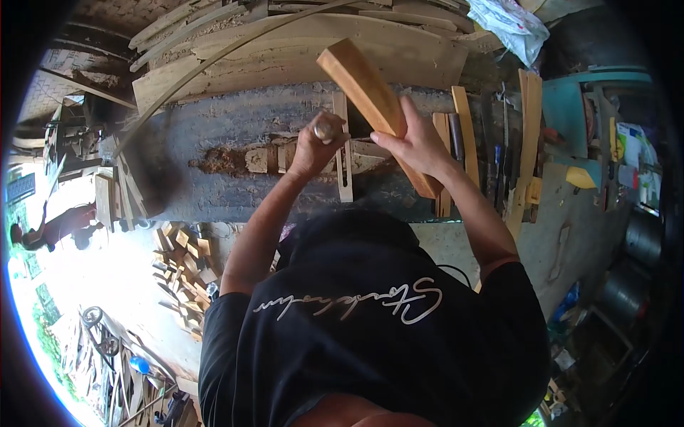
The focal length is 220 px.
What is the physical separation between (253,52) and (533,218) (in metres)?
1.327

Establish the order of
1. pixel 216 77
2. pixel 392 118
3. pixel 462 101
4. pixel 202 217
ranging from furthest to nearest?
pixel 216 77, pixel 202 217, pixel 462 101, pixel 392 118

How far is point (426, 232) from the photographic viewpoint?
4.461ft

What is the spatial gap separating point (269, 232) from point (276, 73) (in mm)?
821

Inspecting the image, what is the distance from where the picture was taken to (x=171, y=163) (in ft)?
1.830

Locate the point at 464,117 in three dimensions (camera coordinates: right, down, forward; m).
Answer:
(0.349, -0.276, 0.510)

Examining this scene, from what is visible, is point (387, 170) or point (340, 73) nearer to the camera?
point (340, 73)

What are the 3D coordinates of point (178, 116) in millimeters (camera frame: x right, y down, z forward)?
(-539, -323, 518)

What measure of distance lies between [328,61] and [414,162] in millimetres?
187

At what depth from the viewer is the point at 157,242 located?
1.265 metres

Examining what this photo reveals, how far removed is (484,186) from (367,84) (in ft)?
1.666

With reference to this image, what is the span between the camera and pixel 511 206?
56.0 cm

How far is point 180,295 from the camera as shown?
141.3 centimetres

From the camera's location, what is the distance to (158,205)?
58.7cm

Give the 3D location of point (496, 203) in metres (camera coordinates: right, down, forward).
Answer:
(0.484, -0.035, 0.564)

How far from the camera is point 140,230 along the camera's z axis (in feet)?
4.222

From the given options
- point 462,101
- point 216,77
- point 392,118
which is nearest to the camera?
point 392,118

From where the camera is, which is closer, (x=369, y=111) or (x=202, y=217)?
(x=369, y=111)

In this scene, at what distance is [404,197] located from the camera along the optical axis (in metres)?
0.586

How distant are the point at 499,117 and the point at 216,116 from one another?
2.872 feet

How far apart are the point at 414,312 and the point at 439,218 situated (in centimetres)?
46.6

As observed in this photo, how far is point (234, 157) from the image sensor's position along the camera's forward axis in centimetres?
59.2
